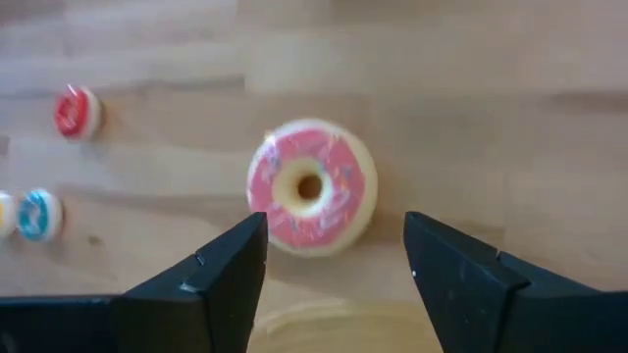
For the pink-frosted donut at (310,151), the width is 3.4 inches.
